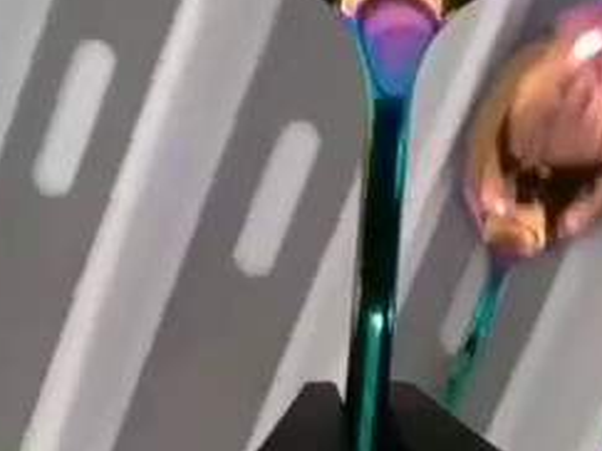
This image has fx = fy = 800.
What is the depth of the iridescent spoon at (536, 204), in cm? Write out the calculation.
Real size ≈ 3.2 cm
Opposite edges: (468, 150), (575, 235)
Apparent size = sqrt((575 - 468)^2 + (235 - 150)^2) = 137 px
Distance from the camera = focal length * real size / apparent size = 800 * 3.2 / 137 = 18.7 cm
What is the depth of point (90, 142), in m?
0.211
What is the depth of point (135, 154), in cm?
21.1
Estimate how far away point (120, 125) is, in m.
0.210
